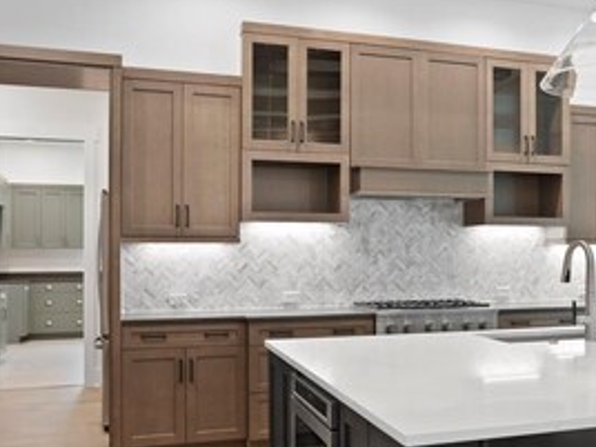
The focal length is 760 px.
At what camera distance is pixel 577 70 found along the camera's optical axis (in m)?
2.76

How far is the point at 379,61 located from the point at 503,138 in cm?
104

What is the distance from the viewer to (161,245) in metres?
5.14

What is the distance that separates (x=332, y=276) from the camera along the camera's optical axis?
531 centimetres

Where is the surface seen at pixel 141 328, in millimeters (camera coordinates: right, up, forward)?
(-882, -612, 4609)

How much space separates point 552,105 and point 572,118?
32 cm

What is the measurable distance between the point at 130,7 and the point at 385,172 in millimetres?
1913

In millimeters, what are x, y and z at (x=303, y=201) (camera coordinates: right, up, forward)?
(58, 147, 5187)

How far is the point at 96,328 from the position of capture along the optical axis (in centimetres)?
710

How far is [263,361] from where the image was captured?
4.68 meters

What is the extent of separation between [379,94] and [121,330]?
2156 mm

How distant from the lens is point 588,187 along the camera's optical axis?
5.49 metres

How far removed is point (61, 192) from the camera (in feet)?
32.7

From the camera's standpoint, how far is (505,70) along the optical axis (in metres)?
5.24

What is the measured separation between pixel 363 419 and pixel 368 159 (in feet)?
10.3

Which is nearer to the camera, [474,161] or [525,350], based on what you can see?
[525,350]

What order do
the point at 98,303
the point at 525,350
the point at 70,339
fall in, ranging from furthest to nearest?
1. the point at 70,339
2. the point at 98,303
3. the point at 525,350

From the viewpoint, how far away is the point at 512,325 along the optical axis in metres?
4.90

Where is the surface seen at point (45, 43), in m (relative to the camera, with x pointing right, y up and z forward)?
(-1.49, 1.09, 4.98)

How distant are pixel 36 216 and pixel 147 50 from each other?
5.36 metres

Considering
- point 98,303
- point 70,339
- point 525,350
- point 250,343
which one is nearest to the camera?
point 525,350

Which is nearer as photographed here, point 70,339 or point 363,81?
point 363,81

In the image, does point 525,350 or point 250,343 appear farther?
point 250,343
